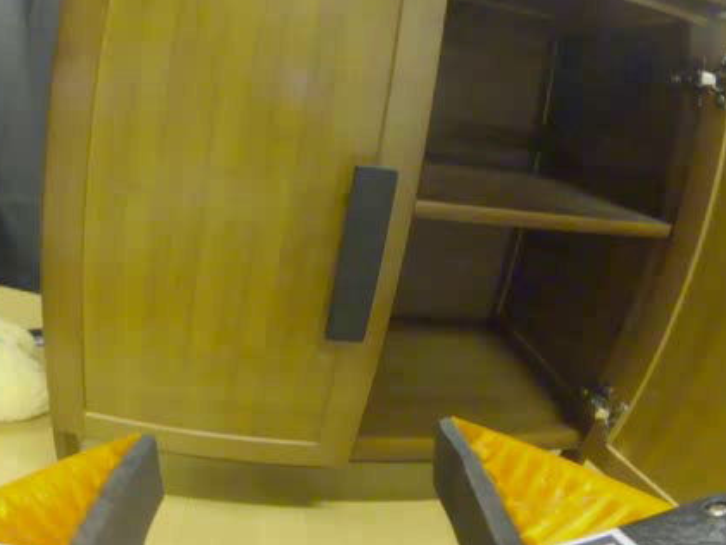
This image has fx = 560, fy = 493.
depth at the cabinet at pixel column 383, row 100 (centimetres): 40.1
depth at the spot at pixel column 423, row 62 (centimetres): 39.2
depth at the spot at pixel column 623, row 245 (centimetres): 62.6
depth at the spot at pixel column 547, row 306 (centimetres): 80.7
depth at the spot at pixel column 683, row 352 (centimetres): 50.8
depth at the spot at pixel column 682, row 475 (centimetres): 46.8
